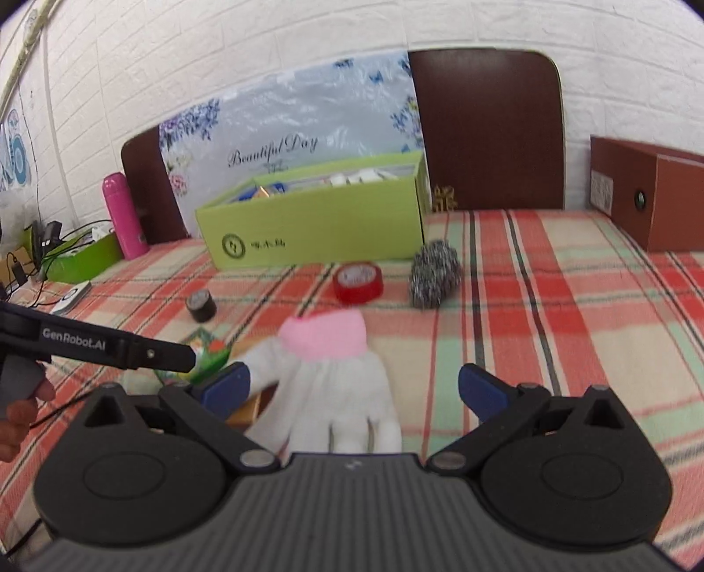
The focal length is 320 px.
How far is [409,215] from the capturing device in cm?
31.5

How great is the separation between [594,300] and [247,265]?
1.269 ft

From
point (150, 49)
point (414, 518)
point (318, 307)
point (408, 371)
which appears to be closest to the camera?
point (414, 518)

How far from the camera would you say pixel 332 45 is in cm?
39.8

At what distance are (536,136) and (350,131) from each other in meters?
0.270

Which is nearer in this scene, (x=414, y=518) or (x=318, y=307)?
(x=414, y=518)

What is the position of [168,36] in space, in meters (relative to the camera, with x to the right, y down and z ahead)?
(-0.362, -0.488, 0.425)

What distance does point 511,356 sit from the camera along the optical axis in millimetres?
204

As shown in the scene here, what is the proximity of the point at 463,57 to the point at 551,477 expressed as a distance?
0.473 metres

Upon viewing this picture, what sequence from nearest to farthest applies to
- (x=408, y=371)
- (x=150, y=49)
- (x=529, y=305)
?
(x=408, y=371) → (x=529, y=305) → (x=150, y=49)

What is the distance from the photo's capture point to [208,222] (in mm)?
380

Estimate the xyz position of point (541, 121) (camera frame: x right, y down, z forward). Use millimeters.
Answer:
(264, -228, 358)

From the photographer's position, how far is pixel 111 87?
0.503 meters

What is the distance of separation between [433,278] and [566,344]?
0.119m

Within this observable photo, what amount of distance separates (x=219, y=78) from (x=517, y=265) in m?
0.551

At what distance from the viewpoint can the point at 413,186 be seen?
298 millimetres

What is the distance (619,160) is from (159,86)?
790mm

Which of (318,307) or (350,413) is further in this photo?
(318,307)

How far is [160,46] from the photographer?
17.25 inches

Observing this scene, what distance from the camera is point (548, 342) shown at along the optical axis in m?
0.206

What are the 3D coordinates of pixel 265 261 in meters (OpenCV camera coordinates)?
(-0.107, -0.029, 0.391)

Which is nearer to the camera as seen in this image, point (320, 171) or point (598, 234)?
point (598, 234)

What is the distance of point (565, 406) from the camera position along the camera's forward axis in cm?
7.3
